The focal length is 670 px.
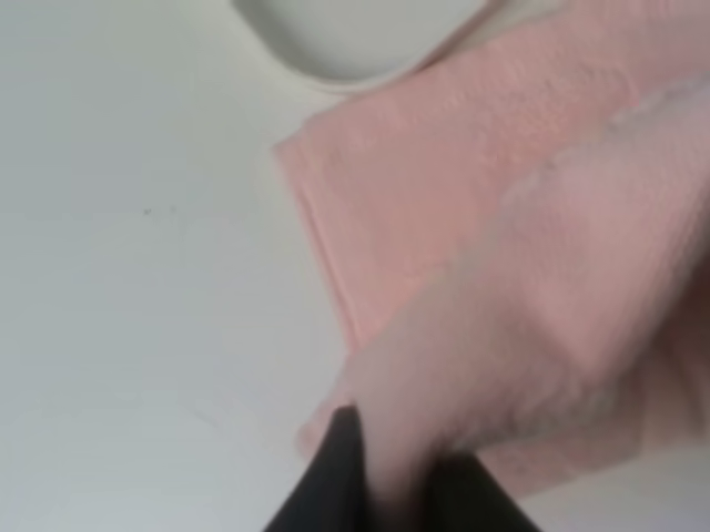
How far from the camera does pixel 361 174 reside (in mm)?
205

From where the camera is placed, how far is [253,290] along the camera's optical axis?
8.13 inches

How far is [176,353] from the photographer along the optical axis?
0.210 m

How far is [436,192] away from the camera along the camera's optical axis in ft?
0.651

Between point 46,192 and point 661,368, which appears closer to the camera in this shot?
point 661,368

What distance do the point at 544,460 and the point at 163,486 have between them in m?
0.111

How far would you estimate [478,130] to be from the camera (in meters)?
0.198

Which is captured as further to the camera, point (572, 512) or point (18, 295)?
point (18, 295)

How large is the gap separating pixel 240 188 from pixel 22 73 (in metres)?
0.095

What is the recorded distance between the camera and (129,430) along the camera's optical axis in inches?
8.24

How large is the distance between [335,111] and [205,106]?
4.4 centimetres

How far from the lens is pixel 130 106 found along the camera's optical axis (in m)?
0.227

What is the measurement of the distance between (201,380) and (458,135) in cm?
10.7

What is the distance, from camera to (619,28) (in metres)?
0.192

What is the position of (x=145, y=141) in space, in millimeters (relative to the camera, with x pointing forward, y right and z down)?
(223, -68, -40)

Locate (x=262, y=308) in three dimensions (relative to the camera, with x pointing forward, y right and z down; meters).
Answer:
(0.205, -0.028, 0.014)
